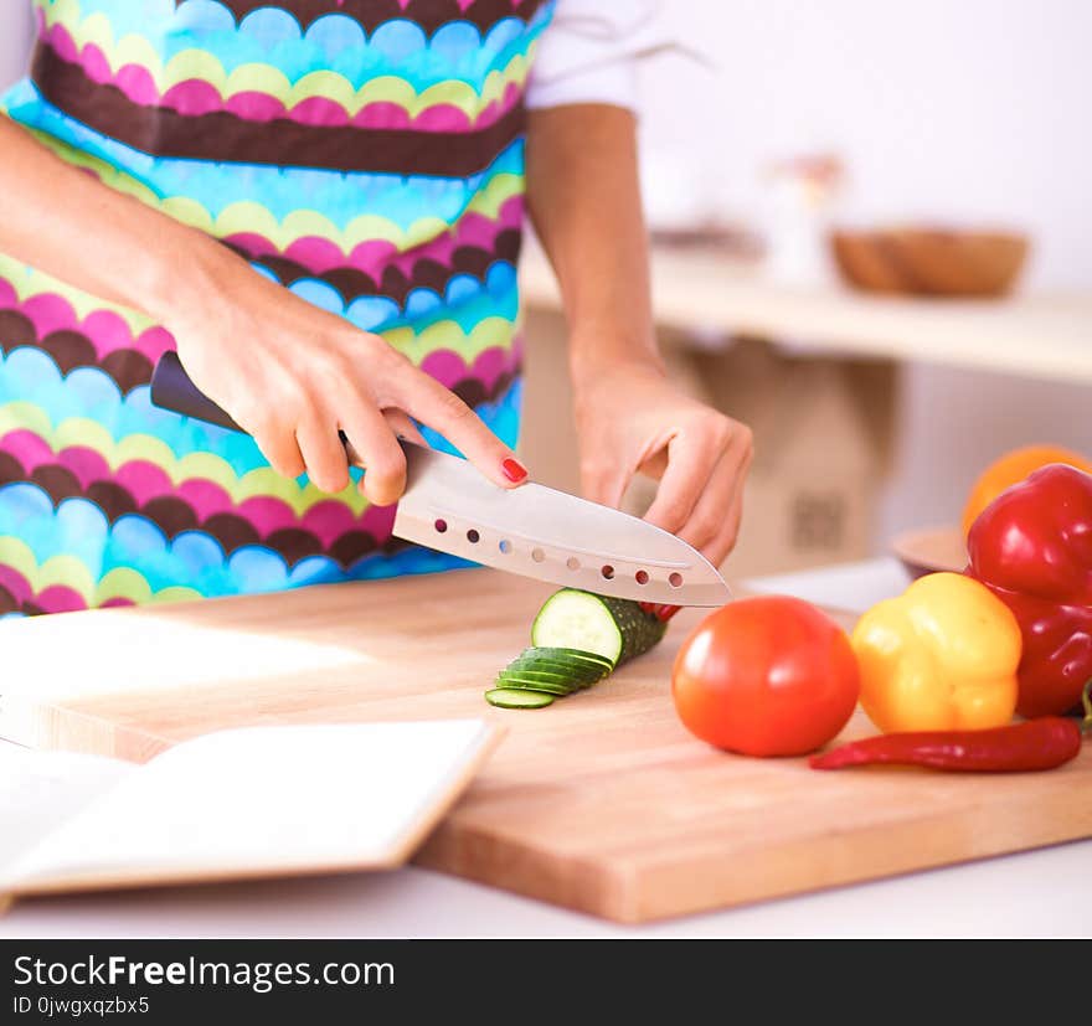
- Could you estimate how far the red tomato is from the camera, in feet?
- 4.0 feet.
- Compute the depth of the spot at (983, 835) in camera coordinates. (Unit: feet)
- 3.9 feet.
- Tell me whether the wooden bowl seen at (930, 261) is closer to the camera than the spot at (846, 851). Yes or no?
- No.
